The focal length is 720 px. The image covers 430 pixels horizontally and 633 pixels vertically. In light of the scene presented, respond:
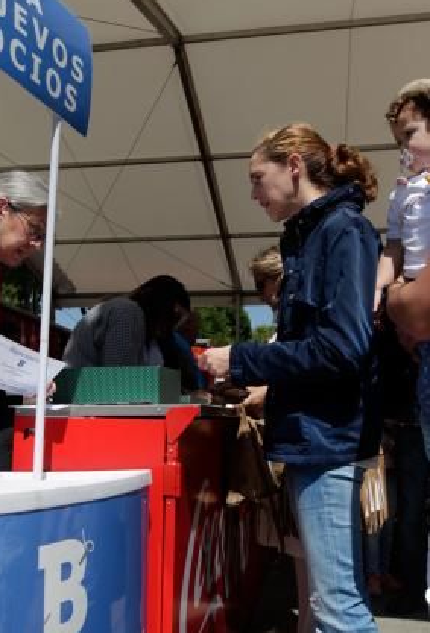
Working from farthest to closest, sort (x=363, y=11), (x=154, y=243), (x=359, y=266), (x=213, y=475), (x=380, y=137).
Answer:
(x=154, y=243) > (x=380, y=137) > (x=363, y=11) > (x=213, y=475) > (x=359, y=266)

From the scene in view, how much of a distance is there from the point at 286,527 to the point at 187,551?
1.00 meters

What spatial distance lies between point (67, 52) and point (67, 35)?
4 cm

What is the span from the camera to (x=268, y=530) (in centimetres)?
314

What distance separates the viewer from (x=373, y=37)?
6469 mm

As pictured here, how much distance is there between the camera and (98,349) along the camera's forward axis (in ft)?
9.29

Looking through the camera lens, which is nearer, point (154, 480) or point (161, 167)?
point (154, 480)

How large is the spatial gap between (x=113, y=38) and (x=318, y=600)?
19.4 ft

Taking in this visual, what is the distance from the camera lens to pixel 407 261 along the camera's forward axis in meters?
2.21

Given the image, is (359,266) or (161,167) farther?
(161,167)

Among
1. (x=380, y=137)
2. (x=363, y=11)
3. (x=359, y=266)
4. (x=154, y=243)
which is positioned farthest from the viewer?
(x=154, y=243)

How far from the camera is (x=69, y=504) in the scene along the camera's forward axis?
1388 millimetres

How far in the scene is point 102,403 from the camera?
2.08 m

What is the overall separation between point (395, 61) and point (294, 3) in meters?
1.15

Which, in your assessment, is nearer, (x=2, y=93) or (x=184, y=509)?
(x=184, y=509)

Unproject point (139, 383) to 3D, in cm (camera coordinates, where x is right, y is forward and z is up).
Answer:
(-22, 206, -19)

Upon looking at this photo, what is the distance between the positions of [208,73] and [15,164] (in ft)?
8.74

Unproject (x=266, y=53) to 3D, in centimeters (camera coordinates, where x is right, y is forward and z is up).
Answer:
(46, 676, 236)

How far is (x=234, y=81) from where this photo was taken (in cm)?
716

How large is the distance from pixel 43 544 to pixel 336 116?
6.83 meters

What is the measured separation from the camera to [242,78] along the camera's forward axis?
7.12 m

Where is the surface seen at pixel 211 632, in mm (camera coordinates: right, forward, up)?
(-11, 2598, -1174)

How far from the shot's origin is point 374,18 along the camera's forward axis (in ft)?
20.6
